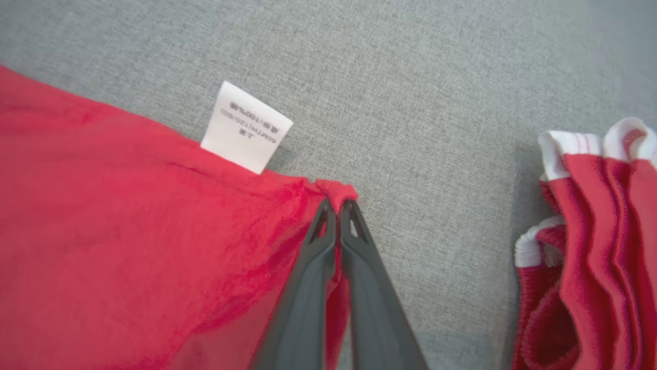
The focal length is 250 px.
camera depth of the white label ... 9.2cm
camera depth of the bunched red-and-white garment ... 9.8cm
the white label grip opening ... 2.6cm
